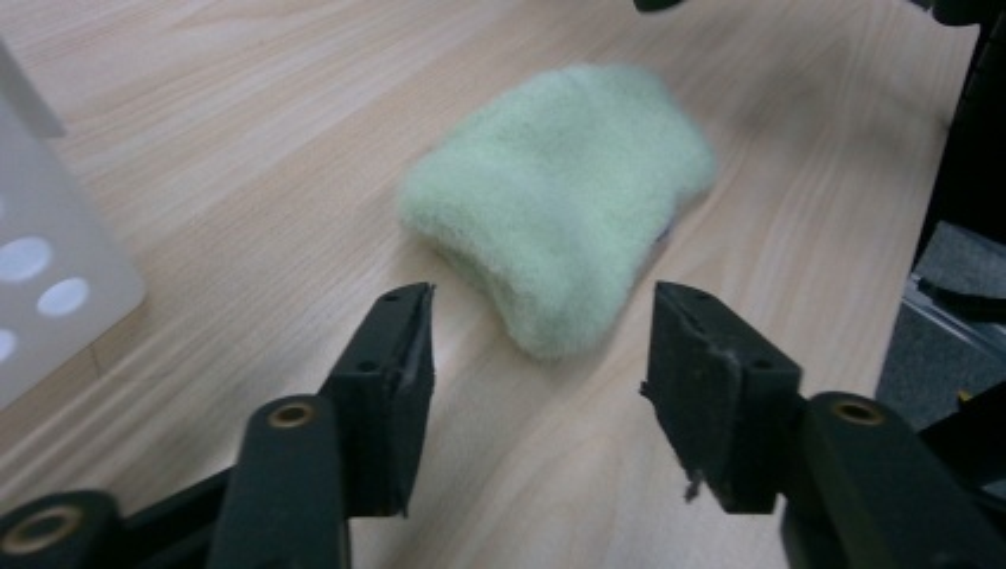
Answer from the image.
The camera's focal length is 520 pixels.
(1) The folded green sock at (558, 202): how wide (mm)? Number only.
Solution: 66
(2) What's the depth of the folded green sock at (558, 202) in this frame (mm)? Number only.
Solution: 140
